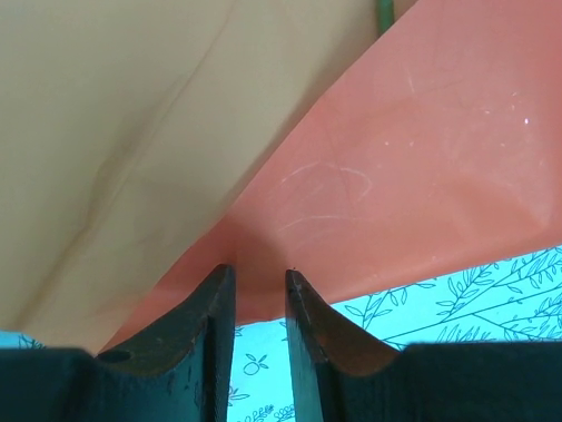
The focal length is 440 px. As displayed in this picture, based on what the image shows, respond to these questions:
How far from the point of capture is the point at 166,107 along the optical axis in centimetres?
13.1

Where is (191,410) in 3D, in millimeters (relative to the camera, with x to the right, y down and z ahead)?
(-15, 33, 71)

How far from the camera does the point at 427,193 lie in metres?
0.165

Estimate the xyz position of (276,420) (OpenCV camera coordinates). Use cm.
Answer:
(-0.2, 8.4, 17.3)

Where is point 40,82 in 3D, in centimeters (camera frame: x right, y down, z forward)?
(-6.7, -3.6, 11.8)

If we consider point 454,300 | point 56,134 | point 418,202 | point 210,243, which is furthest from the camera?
point 454,300

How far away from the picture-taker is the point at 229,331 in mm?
143

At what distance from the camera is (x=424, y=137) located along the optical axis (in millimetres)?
160

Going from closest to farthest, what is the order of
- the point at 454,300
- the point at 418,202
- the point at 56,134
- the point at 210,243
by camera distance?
1. the point at 56,134
2. the point at 210,243
3. the point at 418,202
4. the point at 454,300

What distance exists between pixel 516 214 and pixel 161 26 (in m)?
0.151

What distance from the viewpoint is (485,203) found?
0.174 meters

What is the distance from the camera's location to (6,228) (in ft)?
0.407

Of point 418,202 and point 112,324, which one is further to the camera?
point 418,202

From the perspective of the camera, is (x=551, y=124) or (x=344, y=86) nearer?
(x=344, y=86)

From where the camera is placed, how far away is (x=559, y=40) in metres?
0.169

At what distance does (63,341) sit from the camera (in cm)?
13.7

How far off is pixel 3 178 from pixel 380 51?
12.4 cm

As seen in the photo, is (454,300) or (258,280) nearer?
(258,280)

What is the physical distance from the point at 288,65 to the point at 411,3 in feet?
0.153

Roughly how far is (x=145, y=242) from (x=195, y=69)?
0.184 feet

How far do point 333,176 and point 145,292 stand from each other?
0.246 feet

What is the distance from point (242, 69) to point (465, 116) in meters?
0.084

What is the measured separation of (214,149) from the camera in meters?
0.138
